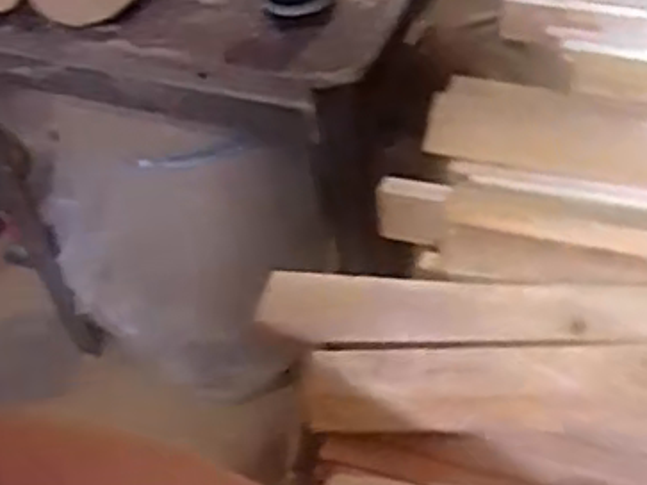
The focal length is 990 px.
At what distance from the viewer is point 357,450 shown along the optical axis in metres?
0.610

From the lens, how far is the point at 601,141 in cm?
76.1

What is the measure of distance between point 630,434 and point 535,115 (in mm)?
298

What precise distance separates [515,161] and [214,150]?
63.8 centimetres

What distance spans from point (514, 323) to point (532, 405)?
0.058 meters

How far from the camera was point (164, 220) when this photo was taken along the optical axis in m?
1.400

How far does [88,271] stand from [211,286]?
0.204 meters

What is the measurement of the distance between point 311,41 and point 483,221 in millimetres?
446

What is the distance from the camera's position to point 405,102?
53.38 inches

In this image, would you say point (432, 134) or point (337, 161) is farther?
point (337, 161)

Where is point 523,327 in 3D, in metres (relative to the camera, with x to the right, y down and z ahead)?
(0.125, 0.053, 0.614)

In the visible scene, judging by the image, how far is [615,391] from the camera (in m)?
0.568

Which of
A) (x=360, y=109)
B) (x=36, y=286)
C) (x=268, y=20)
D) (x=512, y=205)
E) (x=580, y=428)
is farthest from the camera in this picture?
(x=36, y=286)

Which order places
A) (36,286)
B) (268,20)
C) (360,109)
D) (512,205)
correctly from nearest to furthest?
(512,205) < (268,20) < (360,109) < (36,286)

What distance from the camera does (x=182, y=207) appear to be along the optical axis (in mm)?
1392

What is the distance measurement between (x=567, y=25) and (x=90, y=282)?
0.846 m

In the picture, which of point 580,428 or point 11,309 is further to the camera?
point 11,309

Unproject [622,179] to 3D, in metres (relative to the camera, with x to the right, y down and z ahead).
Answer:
(0.230, -0.049, 0.748)

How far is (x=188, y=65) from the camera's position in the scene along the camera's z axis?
112.9 cm

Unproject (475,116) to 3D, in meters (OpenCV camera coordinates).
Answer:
(0.121, -0.100, 0.782)

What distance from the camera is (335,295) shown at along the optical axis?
656 mm

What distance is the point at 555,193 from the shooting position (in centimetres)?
74.4

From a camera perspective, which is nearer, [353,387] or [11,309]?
[353,387]
